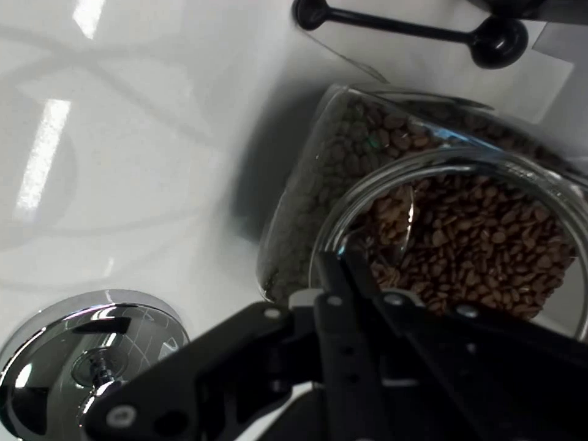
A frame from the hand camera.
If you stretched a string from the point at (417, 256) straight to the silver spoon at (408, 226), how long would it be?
1.2 inches

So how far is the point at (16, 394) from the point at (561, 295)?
14.5 inches

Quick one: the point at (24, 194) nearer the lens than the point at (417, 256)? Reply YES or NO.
YES

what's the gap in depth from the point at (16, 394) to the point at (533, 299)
1.9 inches

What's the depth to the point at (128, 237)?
10.9 inches

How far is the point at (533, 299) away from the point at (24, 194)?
12.9 inches

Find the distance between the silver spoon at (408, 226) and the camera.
10.3 inches

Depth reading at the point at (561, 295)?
12.7 inches

